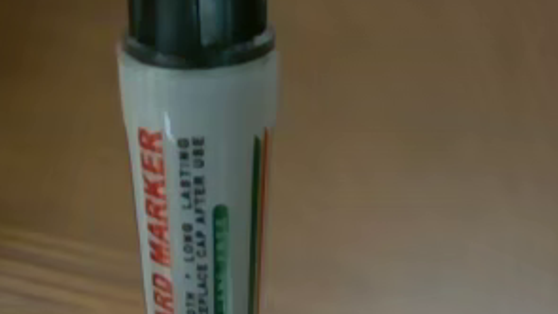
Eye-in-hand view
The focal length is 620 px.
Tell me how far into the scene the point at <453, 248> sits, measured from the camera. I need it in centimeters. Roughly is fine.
31 cm
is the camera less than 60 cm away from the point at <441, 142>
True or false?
True
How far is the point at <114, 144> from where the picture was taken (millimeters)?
308 mm
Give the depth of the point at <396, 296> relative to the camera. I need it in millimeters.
310 mm
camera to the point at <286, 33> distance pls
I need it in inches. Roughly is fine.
12 in
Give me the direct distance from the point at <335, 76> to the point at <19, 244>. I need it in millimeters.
185 mm
